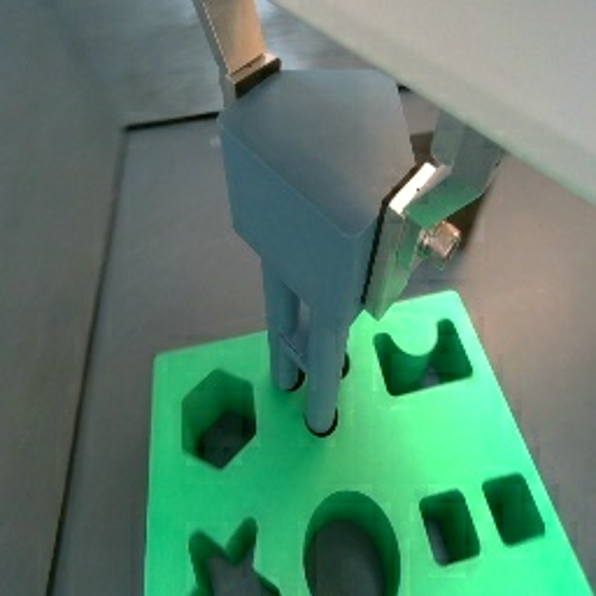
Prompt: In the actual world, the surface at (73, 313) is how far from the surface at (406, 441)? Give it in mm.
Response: 294mm

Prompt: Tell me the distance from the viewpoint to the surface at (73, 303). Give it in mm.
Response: 333mm

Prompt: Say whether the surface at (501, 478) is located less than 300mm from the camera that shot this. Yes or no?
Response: Yes

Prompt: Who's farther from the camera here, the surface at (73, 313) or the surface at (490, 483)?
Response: The surface at (73, 313)

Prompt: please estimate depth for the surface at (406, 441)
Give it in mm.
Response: 229mm

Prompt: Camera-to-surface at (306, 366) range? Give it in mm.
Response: 201mm

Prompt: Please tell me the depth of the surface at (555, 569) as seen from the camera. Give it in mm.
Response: 194mm

